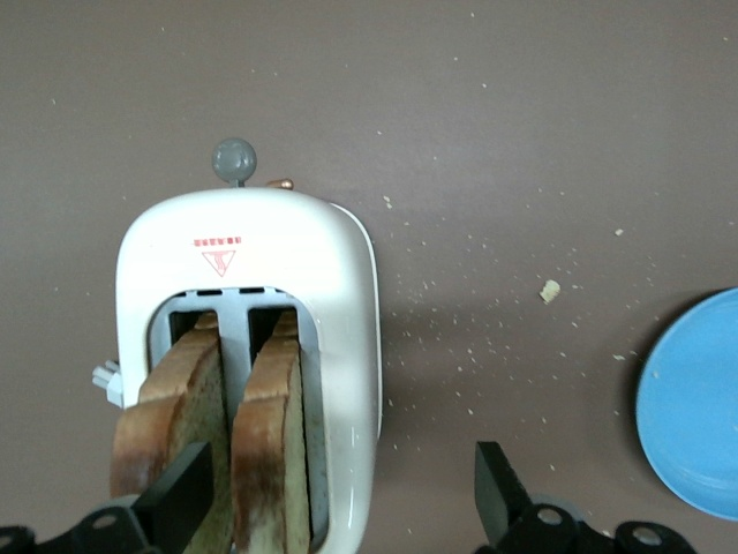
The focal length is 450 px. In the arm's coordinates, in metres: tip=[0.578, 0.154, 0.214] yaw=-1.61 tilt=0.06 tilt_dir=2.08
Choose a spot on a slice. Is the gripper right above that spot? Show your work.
Slice: pixel (178, 412)
Spot straight below the gripper: (359, 386)
Gap right in the image ≈ -0.067 m
Gap up in the image ≈ 0.010 m, after correcting for the viewing angle (in raw pixels, the point is below the landing spot)
Image right, in the arm's axes = (cos(yaw), sin(yaw)) = (cos(-1.61), sin(-1.61)) = (-0.039, -0.999)
Image up, in the arm's axes = (-sin(yaw), cos(yaw)) = (0.999, -0.039)
Move = gap right * image right + gap up * image up = -0.067 * (-0.039, -0.999) + 0.010 * (0.999, -0.039) = (0.013, 0.067) m
New position = tip + move = (0.578, 0.154) + (0.013, 0.067) = (0.591, 0.221) m
Length of the move = sqrt(0.013^2 + 0.067^2) = 0.068 m
Lined up (within 0.02 m)? 0.068 >= 0.02, so no
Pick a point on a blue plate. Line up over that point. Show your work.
Blue plate: pixel (687, 389)
Spot straight below the gripper: (359, 386)
Gap right in the image ≈ 0.266 m
Gap up in the image ≈ -0.060 m
Image right, in the arm's axes = (cos(yaw), sin(yaw)) = (cos(-1.61), sin(-1.61)) = (-0.039, -0.999)
Image up, in the arm's axes = (-sin(yaw), cos(yaw)) = (0.999, -0.039)
Move = gap right * image right + gap up * image up = 0.266 * (-0.039, -0.999) + (-0.060) * (0.999, -0.039) = (-0.070, -0.263) m
New position = tip + move = (0.578, 0.154) + (-0.070, -0.263) = (0.508, -0.109) m
Length of the move = sqrt((-0.070)^2 + (-0.263)^2) = 0.272 m
Lined up already (within 0.02 m)? 0.272 >= 0.02, so no
